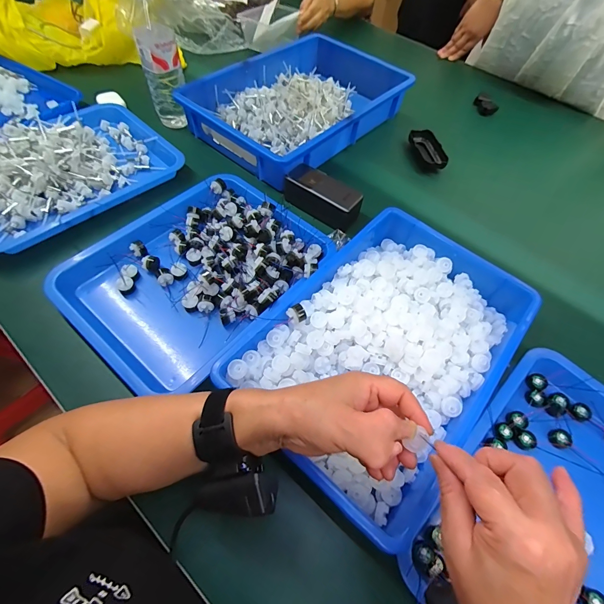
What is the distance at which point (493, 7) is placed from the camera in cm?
85.4

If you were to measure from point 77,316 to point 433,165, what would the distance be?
671 mm

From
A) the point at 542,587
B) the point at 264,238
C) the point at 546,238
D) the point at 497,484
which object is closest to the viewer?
the point at 542,587

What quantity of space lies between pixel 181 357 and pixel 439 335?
324 mm

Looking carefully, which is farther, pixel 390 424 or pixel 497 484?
pixel 390 424

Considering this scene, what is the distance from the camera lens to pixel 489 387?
365mm

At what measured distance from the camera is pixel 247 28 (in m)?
0.896

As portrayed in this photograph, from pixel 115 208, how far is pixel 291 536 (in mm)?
546

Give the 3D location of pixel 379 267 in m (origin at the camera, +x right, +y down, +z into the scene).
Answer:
(0.107, -0.048, 0.454)

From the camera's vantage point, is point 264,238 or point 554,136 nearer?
point 264,238

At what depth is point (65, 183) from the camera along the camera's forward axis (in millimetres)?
538

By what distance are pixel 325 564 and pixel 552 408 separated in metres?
0.320

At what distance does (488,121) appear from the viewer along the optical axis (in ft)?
2.557

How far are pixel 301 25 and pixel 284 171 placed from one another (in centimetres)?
58.6

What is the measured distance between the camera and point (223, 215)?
531mm

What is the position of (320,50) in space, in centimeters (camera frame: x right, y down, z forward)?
(4.7, -62.5, 81.8)

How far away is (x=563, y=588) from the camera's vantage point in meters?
0.181

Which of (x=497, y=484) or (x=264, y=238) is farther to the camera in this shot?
(x=264, y=238)

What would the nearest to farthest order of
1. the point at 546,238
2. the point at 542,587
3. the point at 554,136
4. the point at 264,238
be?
the point at 542,587 → the point at 264,238 → the point at 546,238 → the point at 554,136

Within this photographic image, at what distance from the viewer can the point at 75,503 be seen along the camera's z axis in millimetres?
261

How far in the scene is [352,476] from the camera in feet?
1.111

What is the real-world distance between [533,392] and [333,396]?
12.54 inches

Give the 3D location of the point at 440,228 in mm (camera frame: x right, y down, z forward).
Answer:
(261, -139, 621)
